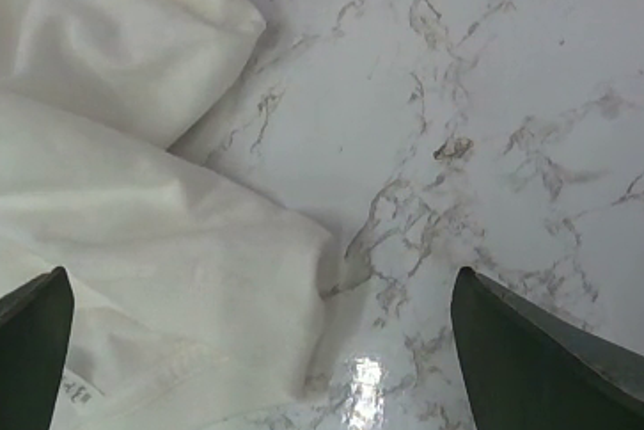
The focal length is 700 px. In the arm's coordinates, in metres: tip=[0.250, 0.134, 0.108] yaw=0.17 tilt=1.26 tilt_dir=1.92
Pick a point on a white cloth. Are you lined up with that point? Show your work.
White cloth: at (20, 41)
Spot straight below the gripper: (402, 345)
Error right in the image ≈ -0.117 m
Error up in the image ≈ 0.114 m
Image right, in the arm's axes = (cos(yaw), sin(yaw)) = (cos(0.17), sin(0.17)) = (0.986, 0.169)
Image up, in the arm's axes = (-sin(yaw), cos(yaw)) = (-0.169, 0.986)
Move = error right · image right + error up · image up = -0.117 · (0.986, 0.169) + 0.114 · (-0.169, 0.986) = (-0.135, 0.093) m
Goal = tip + move = (0.250, 0.134) + (-0.135, 0.093) = (0.115, 0.227) m
Length of the move = √((-0.135)² + 0.093²) = 0.164 m
Lined up (within 0.02 m)? 0.164 ≥ 0.02, so no
